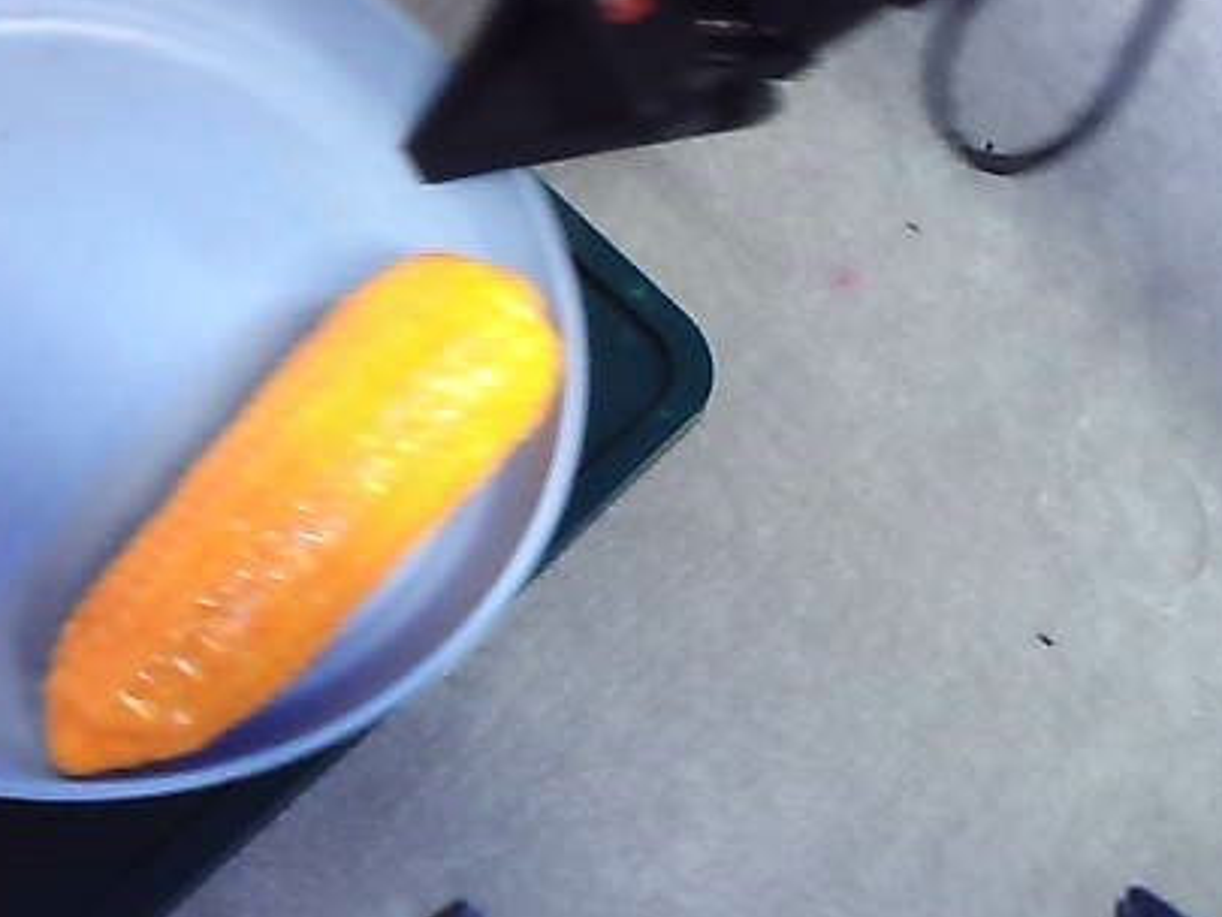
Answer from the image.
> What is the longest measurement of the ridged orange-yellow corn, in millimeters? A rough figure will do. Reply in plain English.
At its longest, the ridged orange-yellow corn measures roughly 143 mm.
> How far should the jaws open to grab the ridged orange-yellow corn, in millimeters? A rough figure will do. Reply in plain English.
The ridged orange-yellow corn measures 44 mm across.
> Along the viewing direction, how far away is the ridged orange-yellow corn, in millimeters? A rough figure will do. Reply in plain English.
Seen from the camera, the ridged orange-yellow corn lies at a depth of 296 mm.
